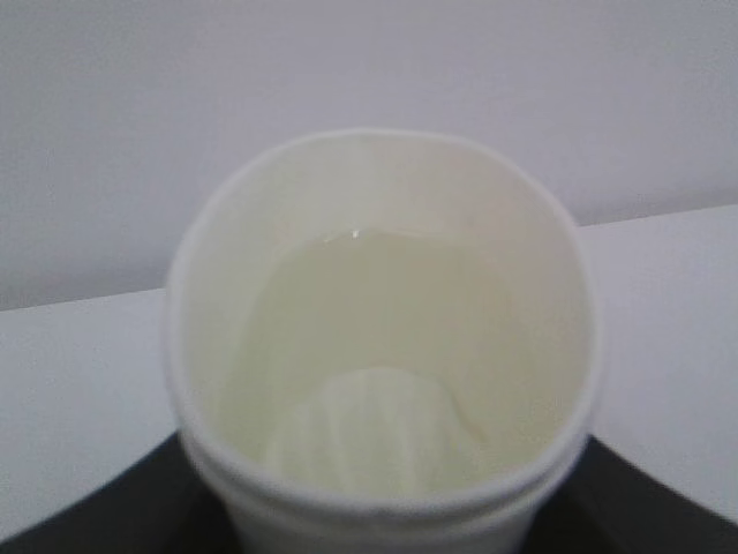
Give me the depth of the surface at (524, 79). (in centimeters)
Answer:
32.0 centimeters.
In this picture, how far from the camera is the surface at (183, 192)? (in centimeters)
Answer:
30.8 centimeters.
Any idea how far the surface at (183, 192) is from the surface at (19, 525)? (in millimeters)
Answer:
173 millimeters.
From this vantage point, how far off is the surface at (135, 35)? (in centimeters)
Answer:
25.9 centimeters.
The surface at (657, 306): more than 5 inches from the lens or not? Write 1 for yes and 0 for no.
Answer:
1
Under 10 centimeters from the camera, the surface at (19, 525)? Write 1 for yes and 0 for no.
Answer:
0
